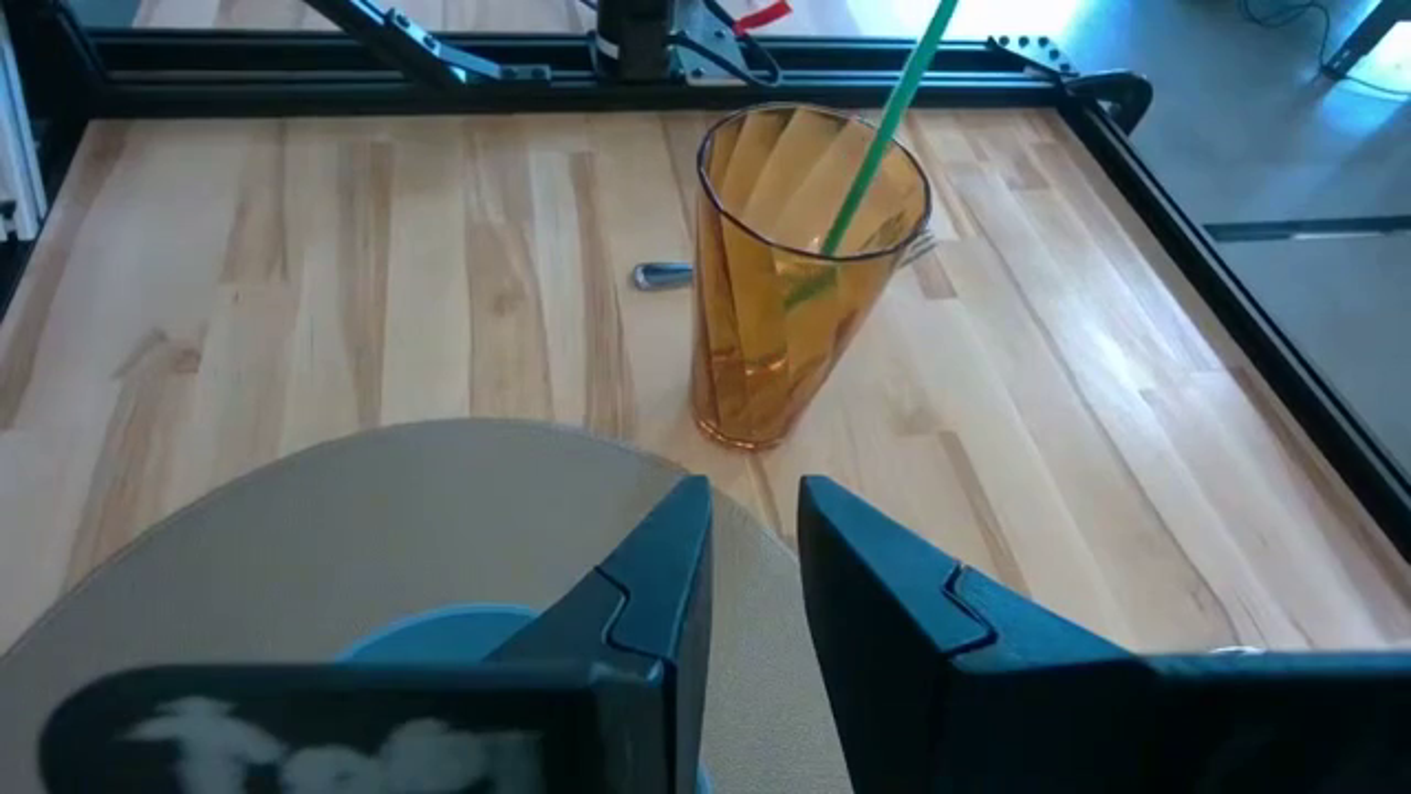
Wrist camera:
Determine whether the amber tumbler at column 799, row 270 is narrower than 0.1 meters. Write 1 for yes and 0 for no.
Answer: 1
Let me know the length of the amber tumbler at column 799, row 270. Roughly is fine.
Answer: 0.13 meters
